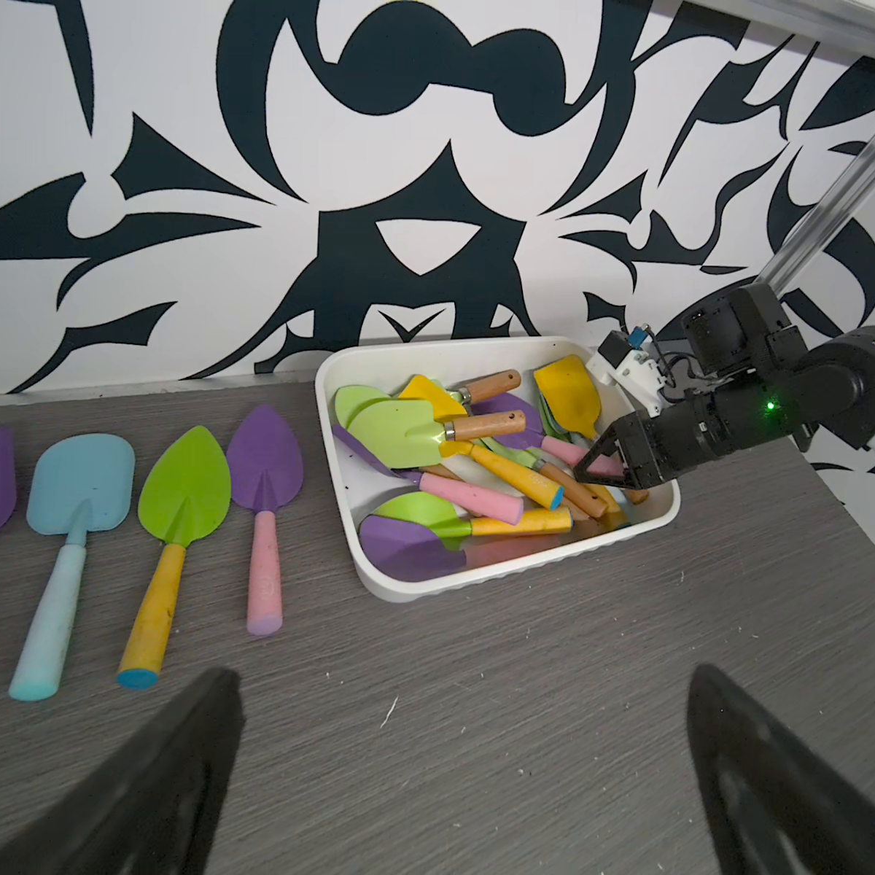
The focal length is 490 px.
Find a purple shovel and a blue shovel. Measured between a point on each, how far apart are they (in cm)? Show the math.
Purple shovel: at (265, 457), depth ≈ 48.0 cm
Blue shovel: at (81, 490), depth ≈ 40.7 cm
Difference in the image plane ≈ 12.9 cm
Depth difference = 48.0 − 40.7 = 7.3 cm
Total distance = √(difference in the image plane² + depth difference²) = √(12.9² + 7.3²) = 14.8 cm
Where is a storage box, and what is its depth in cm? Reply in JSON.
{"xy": [455, 362], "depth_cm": 56.8}
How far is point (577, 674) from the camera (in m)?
0.450
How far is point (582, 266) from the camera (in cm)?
65.4
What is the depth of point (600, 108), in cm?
49.3
